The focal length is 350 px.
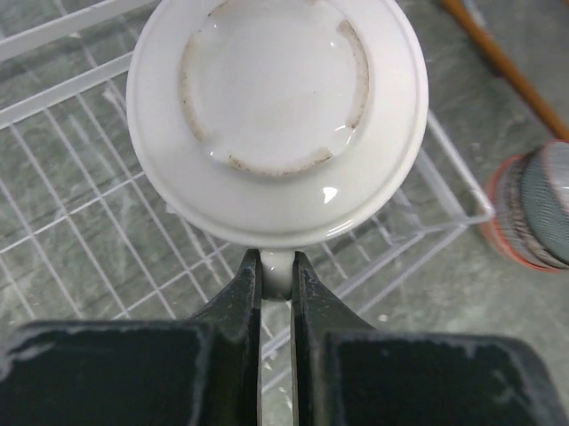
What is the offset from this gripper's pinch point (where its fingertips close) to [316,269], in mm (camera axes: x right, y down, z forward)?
(31, 33, 185)

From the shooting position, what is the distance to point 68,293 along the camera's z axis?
0.29 metres

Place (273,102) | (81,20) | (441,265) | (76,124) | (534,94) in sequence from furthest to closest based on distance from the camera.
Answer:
1. (534,94)
2. (441,265)
3. (76,124)
4. (81,20)
5. (273,102)

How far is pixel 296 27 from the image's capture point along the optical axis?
4.12 inches

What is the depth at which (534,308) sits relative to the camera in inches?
14.76

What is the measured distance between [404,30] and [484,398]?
0.361 ft

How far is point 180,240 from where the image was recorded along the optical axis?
1.030 feet

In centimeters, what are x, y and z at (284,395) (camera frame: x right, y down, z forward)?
(0.0, 16.0, 30.8)

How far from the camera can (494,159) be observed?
40.0 centimetres

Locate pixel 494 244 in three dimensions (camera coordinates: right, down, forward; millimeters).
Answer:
(204, 28, 333)

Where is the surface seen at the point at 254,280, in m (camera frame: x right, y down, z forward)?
(-0.009, 0.020, 0.107)

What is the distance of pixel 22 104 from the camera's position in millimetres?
307

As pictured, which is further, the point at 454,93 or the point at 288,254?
the point at 454,93

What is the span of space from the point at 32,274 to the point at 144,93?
9.98 inches

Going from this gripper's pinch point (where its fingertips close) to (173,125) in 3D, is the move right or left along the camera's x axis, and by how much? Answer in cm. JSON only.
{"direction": "left", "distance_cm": 3.6}

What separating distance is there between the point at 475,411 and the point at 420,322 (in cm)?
35.0

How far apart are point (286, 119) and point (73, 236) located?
0.27 m

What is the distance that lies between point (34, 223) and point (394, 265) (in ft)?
1.09

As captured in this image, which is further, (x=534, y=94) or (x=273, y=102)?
(x=534, y=94)

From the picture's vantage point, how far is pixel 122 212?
12.12 inches

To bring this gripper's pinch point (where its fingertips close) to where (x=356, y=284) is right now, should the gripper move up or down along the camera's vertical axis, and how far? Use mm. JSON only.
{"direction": "down", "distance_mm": 47}

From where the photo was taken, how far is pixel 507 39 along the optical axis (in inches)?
17.18

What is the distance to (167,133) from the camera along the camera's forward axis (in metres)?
0.11

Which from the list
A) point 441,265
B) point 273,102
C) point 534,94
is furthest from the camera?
point 534,94

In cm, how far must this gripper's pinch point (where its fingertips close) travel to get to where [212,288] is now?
18.1

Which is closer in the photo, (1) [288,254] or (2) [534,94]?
(1) [288,254]

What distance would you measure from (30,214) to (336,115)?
29.9 cm
